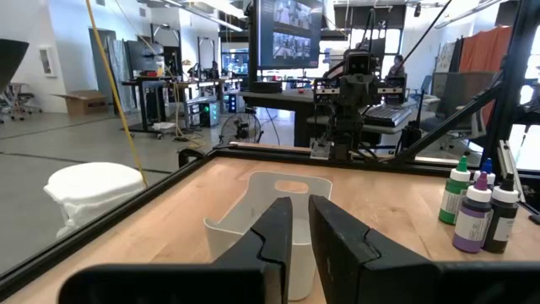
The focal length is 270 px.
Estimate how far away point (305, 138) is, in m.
1.30
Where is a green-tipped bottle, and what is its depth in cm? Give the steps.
Position in the image: (458, 184)
Opposite edges: (443, 221), (466, 161)
Apparent size = sqrt((466 - 443)^2 + (221 - 161)^2) = 64 px
Physical size ≈ 11.4 cm
Distance from the camera = focal length * physical size / apparent size = 270 * 11.4 / 64 = 48.1 cm
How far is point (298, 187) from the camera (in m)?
0.56
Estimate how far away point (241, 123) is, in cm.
361.0
